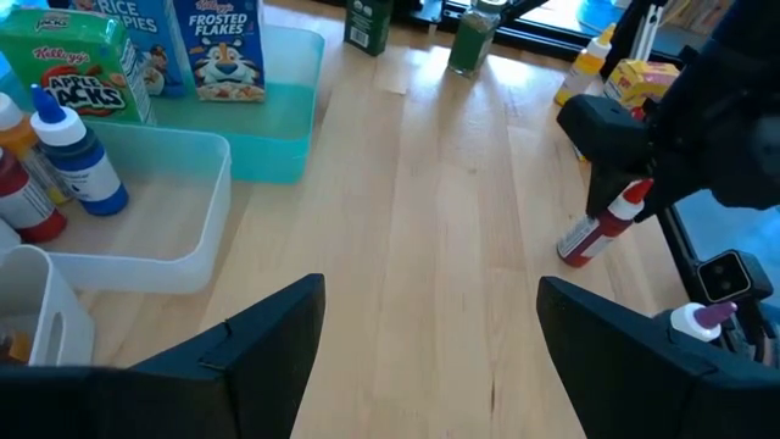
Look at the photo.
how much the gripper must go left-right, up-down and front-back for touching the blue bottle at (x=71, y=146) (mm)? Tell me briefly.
Approximately 244 millimeters left, 11 millimeters up and 186 millimeters forward.
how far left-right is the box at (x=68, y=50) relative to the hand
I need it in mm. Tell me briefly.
My estimate is 253 millimeters left.
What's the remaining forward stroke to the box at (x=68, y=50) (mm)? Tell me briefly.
The box at (x=68, y=50) is 220 millimeters ahead.
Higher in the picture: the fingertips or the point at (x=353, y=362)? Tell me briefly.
In the picture, the fingertips appear higher than the point at (x=353, y=362).
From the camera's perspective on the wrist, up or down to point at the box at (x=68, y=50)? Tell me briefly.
Up from the camera's view.
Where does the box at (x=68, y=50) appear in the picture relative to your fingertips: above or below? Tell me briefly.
The box at (x=68, y=50) appears above the fingertips in the picture.
